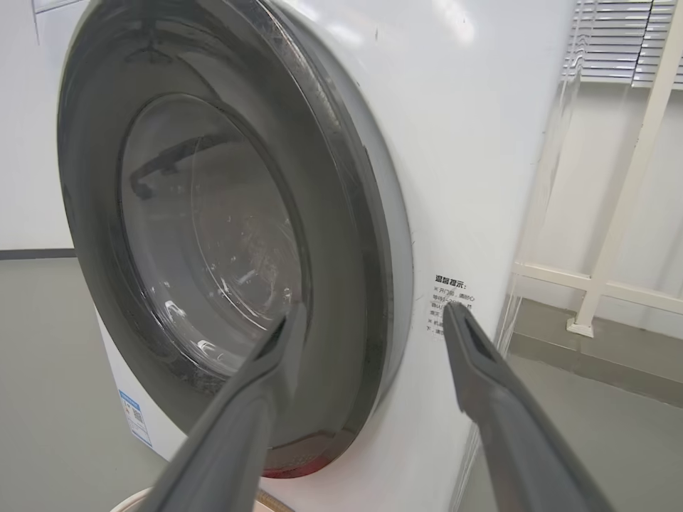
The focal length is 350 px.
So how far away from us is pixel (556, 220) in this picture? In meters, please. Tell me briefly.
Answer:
The z-distance from the camera to pixel (556, 220) is 1.08 meters.
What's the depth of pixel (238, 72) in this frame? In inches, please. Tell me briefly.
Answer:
From the viewpoint of this photo, pixel (238, 72) is 10 inches away.
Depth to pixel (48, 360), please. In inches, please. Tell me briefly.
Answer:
In camera coordinates, pixel (48, 360) has a depth of 37 inches.
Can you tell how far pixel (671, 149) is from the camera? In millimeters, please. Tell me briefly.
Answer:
In camera coordinates, pixel (671, 149) has a depth of 917 millimeters.
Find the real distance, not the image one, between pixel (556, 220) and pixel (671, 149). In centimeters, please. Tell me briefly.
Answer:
A straight line from pixel (556, 220) to pixel (671, 149) would be 34 centimeters long.
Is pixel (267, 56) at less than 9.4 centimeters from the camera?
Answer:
Nope
